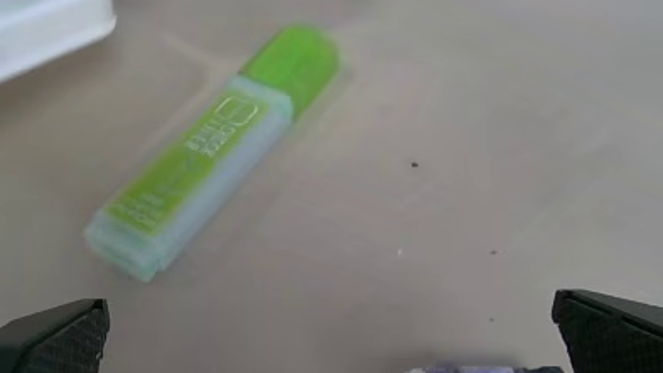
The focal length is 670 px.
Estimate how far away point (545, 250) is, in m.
0.202
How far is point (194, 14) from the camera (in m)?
0.272
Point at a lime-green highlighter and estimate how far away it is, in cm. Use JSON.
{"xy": [145, 225], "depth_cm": 18.5}
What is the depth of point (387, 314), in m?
0.187
